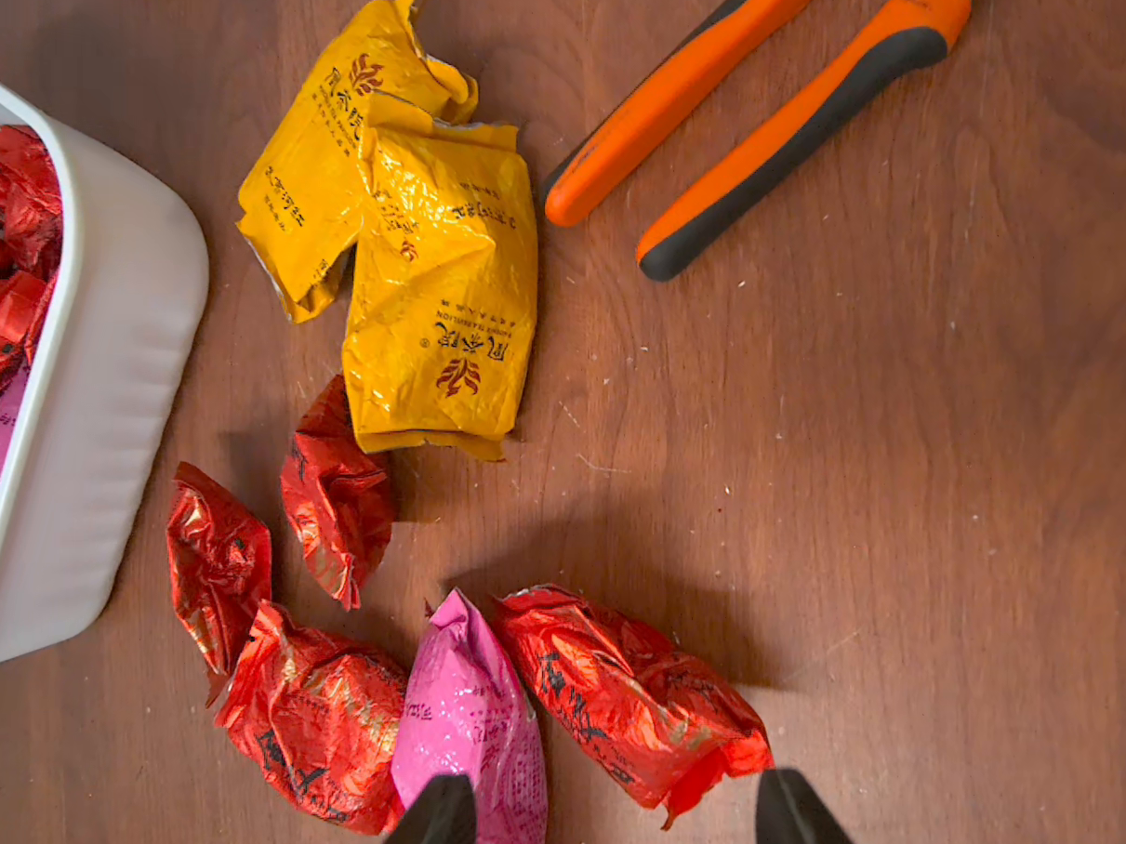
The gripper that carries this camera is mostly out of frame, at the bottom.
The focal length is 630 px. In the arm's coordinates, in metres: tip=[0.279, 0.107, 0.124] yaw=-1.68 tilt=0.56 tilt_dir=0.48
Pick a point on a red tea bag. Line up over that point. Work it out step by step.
Red tea bag: at (652, 711)
Where the gripper would land: (742, 623)
Offset right in the picture: about -0.019 m
Offset up in the picture: about -0.017 m
Picture right, in the arm's axes = (cos(yaw), sin(yaw)) = (cos(-1.68), sin(-1.68)) = (-0.109, -0.994)
Picture up, in the arm's axes = (-sin(yaw), cos(yaw)) = (0.994, -0.109)
Move = offset right * picture right + offset up * picture up = -0.019 * (-0.109, -0.994) + (-0.017) * (0.994, -0.109) = (-0.015, 0.021) m
Goal = tip + move = (0.279, 0.107) + (-0.015, 0.021) = (0.264, 0.128) m
Length of the move = sqrt((-0.015)^2 + 0.021^2) = 0.026 m
Lined up to begin with (within 0.02 m)? 0.026 >= 0.02, so no
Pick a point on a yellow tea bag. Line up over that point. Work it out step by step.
Yellow tea bag: at (441, 323)
Where the gripper would land: (742, 623)
Offset right in the picture: about -0.085 m
Offset up in the picture: about 0.087 m
Picture right, in the arm's axes = (cos(yaw), sin(yaw)) = (cos(-1.68), sin(-1.68)) = (-0.109, -0.994)
Picture up, in the arm's axes = (-sin(yaw), cos(yaw)) = (0.994, -0.109)
Move = offset right * picture right + offset up * picture up = -0.085 * (-0.109, -0.994) + 0.087 * (0.994, -0.109) = (0.096, 0.075) m
Goal = tip + move = (0.279, 0.107) + (0.096, 0.075) = (0.375, 0.182) m
Length of the move = sqrt(0.096^2 + 0.075^2) = 0.122 m
Lined up to begin with (within 0.02 m)? 0.122 >= 0.02, so no
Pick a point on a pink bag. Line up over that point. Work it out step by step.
Pink bag: at (466, 718)
Where the gripper would land: (742, 623)
Offset right in the picture: about -0.077 m
Offset up in the picture: about -0.025 m
Picture right, in the arm's axes = (cos(yaw), sin(yaw)) = (cos(-1.68), sin(-1.68)) = (-0.109, -0.994)
Picture up, in the arm's axes = (-sin(yaw), cos(yaw)) = (0.994, -0.109)
Move = offset right * picture right + offset up * picture up = -0.077 * (-0.109, -0.994) + (-0.025) * (0.994, -0.109) = (-0.016, 0.079) m
Goal = tip + move = (0.279, 0.107) + (-0.016, 0.079) = (0.263, 0.186) m
Length of the move = sqrt((-0.016)^2 + 0.079^2) = 0.081 m
Lined up to begin with (within 0.02 m)? 0.081 >= 0.02, so no
